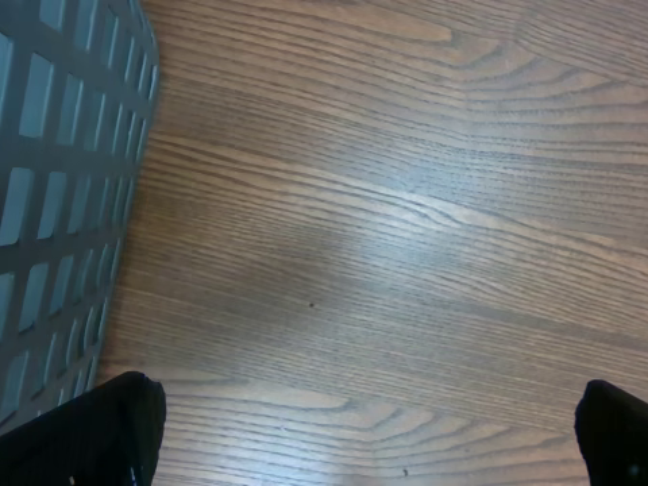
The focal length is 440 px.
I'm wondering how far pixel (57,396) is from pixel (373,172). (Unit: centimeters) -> 23.1
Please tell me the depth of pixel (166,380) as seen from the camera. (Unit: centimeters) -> 33.1
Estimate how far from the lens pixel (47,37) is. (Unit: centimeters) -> 15.2
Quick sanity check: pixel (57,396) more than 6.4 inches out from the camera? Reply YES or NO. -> YES
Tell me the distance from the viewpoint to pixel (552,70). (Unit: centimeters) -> 31.4
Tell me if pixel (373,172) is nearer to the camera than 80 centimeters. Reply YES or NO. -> YES
